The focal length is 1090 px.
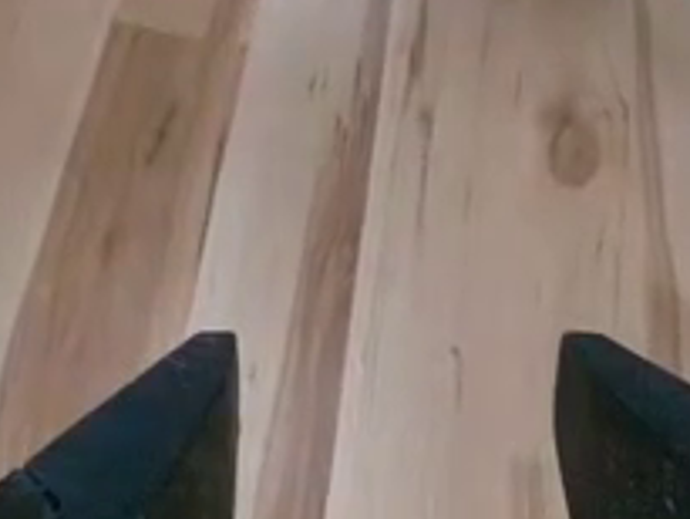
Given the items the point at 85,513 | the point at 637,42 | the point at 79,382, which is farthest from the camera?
the point at 637,42

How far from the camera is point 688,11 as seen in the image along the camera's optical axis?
39.9 centimetres

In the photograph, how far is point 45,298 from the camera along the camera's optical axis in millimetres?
290

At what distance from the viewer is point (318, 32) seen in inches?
14.04

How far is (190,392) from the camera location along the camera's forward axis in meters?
0.09

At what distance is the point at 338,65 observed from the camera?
351 millimetres

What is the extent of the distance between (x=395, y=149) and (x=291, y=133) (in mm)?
33

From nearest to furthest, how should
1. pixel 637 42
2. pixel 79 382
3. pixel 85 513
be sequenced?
pixel 85 513 → pixel 79 382 → pixel 637 42

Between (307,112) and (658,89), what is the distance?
4.97 inches

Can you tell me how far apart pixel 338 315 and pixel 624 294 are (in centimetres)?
8.9

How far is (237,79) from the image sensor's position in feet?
1.11

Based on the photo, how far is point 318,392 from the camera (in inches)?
11.59

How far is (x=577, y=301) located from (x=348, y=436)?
84mm

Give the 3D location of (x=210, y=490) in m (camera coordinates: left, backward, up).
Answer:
(0.010, -0.085, -0.018)

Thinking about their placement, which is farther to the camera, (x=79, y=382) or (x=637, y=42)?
(x=637, y=42)

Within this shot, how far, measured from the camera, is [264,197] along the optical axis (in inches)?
12.62

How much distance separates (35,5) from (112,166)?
65mm

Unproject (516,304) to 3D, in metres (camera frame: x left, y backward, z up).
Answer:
(-0.050, -0.321, -0.013)

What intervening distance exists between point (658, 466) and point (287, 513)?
0.20m

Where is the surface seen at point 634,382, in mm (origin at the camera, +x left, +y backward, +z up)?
(-25, -94, -10)

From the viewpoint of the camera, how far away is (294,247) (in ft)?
1.03
